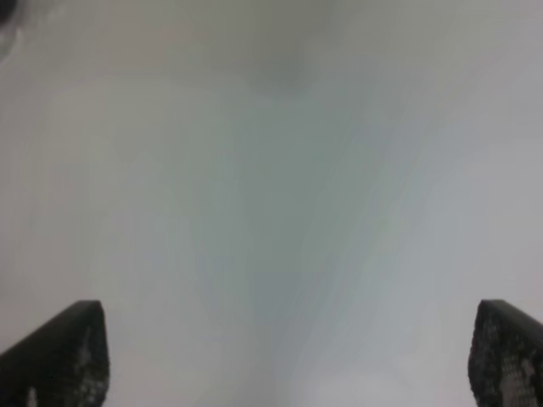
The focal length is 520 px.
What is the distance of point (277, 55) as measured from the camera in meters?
0.249

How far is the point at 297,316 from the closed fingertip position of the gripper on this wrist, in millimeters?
179

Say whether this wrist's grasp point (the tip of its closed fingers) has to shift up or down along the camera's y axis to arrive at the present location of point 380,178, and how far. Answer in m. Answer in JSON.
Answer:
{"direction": "up", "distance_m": 0.043}

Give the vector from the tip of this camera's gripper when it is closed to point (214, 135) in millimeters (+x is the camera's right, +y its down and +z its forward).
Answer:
(-33, -65, 144)

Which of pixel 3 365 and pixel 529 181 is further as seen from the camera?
pixel 529 181

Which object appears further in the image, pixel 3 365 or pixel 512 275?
pixel 512 275

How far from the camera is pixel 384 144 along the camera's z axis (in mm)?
260

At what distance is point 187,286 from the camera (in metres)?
0.294

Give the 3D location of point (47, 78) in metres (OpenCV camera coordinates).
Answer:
(-0.113, -0.063, 0.260)

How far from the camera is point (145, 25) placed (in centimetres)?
24.9

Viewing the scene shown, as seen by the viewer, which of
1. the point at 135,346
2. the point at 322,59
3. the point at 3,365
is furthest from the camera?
the point at 135,346

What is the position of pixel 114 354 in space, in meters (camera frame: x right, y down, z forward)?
(-0.094, 0.090, 0.311)

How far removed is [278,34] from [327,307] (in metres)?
0.149

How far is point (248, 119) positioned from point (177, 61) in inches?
1.72

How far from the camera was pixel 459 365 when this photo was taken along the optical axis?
0.298 metres

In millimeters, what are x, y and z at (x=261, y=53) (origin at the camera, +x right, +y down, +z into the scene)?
(-6, -72, 249)

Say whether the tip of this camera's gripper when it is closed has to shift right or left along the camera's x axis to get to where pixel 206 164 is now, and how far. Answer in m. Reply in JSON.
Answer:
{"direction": "left", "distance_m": 0.037}

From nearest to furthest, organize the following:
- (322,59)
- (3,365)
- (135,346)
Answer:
(3,365) < (322,59) < (135,346)

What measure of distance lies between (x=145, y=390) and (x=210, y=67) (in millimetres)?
198

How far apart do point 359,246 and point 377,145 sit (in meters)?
0.056

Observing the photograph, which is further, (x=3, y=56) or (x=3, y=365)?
(x=3, y=56)

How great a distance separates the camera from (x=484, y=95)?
250 millimetres

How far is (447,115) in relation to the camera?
0.833 ft

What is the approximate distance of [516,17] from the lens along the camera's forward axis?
0.781 ft

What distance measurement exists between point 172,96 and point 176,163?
3.4 centimetres

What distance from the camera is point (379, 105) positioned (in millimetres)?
254

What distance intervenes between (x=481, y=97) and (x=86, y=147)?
0.654ft
